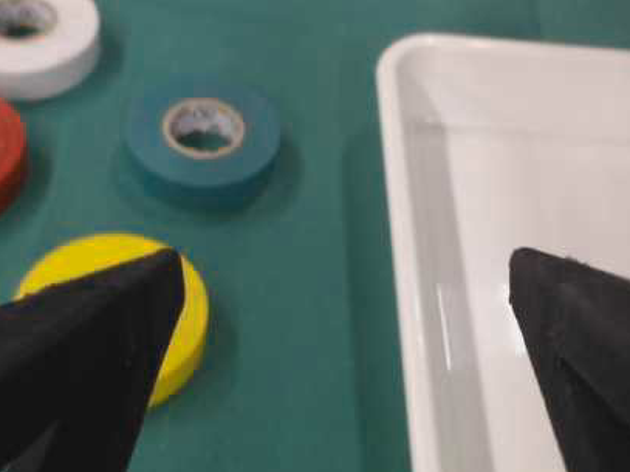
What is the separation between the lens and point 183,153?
45.0 centimetres

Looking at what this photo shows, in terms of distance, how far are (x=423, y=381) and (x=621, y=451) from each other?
24.4 cm

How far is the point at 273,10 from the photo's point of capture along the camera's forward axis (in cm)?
54.9

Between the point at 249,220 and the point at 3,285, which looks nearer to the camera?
the point at 3,285

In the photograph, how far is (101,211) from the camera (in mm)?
446

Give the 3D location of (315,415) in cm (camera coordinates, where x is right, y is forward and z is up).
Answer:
(0.0, 39.6, -7.1)

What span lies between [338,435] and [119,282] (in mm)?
273

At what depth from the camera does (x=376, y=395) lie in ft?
1.33

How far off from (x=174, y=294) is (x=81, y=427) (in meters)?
0.03

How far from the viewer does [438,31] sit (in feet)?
1.83

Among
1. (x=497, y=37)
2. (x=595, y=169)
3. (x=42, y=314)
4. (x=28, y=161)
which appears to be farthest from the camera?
(x=497, y=37)

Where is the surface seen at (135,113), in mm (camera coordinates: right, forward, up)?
(-82, 461, 56)

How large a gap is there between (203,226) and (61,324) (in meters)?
0.34

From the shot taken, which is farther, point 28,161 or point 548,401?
point 28,161

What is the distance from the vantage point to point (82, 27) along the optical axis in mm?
493

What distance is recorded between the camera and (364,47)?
0.54 metres

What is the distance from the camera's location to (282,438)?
0.39 metres

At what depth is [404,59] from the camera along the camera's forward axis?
0.48 m

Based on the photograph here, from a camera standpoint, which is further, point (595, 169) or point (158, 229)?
point (595, 169)

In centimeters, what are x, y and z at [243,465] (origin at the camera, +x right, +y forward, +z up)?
(-2.7, 37.9, -8.6)

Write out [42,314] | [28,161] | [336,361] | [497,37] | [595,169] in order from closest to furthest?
[42,314] < [336,361] < [28,161] < [595,169] < [497,37]

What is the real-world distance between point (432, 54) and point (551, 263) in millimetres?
363

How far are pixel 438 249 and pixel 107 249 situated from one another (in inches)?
5.80
